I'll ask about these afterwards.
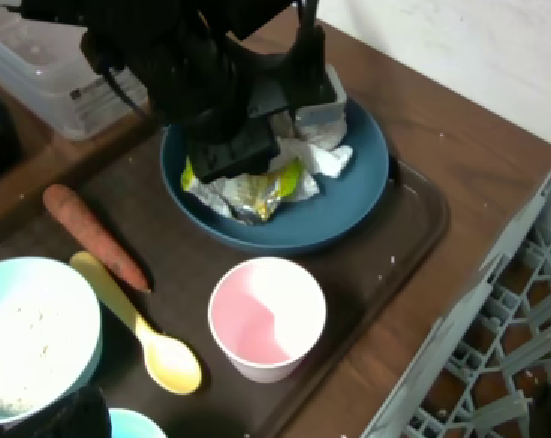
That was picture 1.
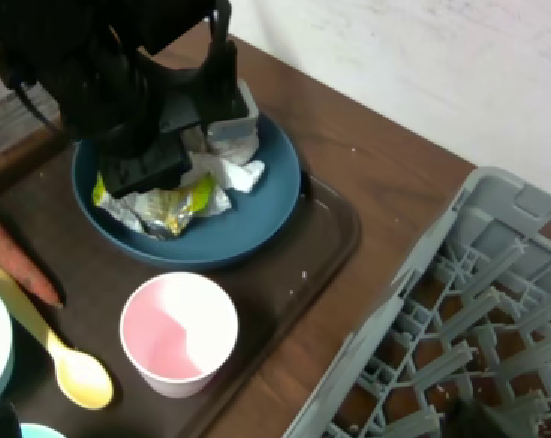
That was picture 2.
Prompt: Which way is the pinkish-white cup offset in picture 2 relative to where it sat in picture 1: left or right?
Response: left

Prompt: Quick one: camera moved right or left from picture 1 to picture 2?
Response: right

